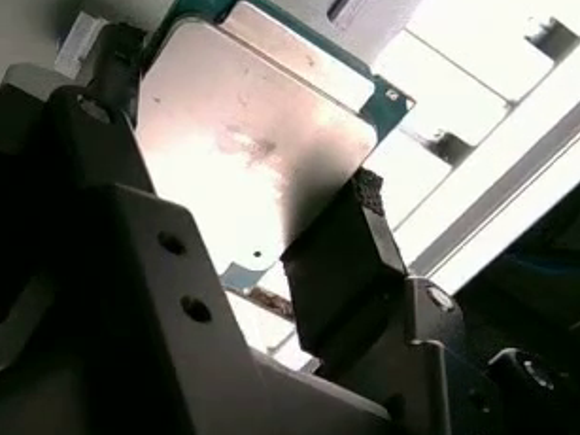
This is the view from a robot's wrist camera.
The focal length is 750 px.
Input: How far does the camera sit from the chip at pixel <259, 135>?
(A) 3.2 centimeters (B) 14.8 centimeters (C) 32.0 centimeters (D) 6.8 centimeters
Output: B
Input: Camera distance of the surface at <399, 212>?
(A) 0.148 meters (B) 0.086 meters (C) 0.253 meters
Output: C
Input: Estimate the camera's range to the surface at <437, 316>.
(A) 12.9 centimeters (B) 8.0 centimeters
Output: A
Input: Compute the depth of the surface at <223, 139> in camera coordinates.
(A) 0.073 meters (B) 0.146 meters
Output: B
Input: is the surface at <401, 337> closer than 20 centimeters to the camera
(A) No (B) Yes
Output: B
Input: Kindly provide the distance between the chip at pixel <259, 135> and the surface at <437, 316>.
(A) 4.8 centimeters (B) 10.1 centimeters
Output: A
